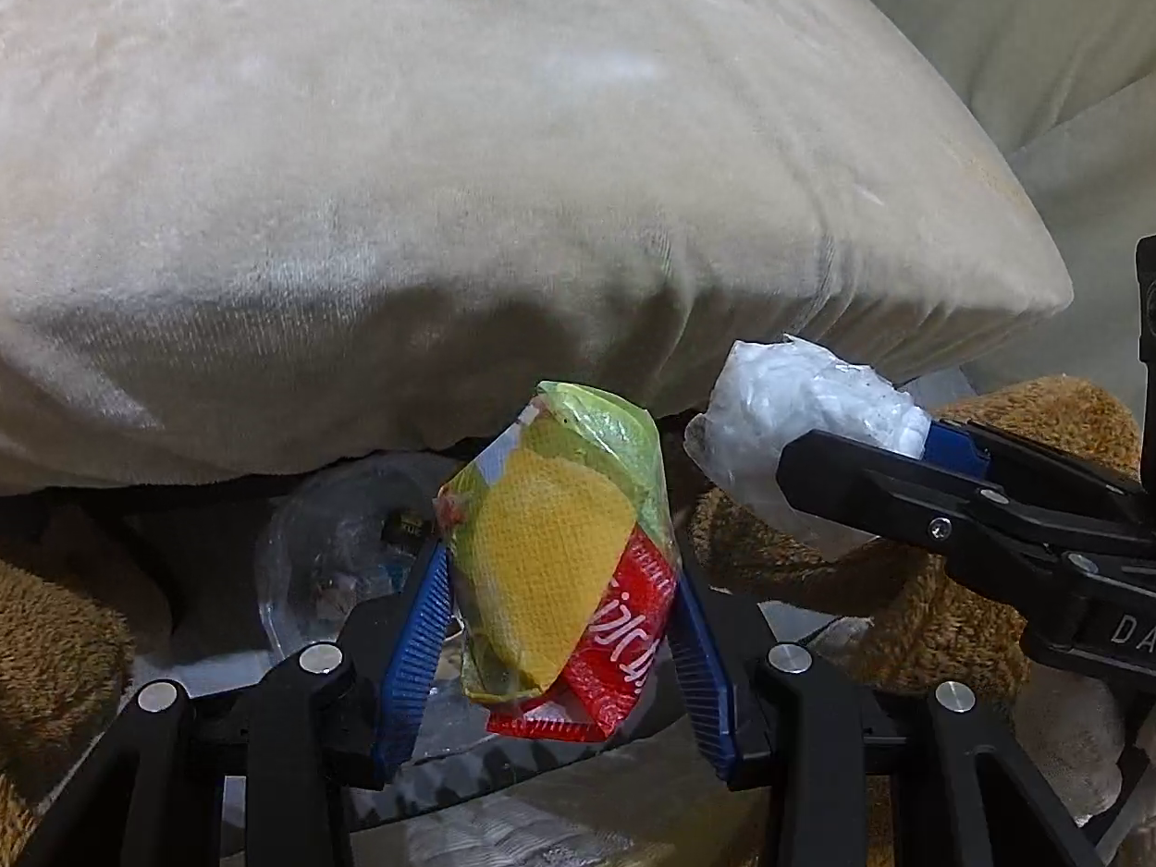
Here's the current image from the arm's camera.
Tell me if the snack wrapper near x=554, y=523 is wider than 80mm. Write 1 for yes and 0 for no. 0
the depth at the snack wrapper near x=554, y=523? A rough figure will do. Tell me briefly. Close to 99mm.
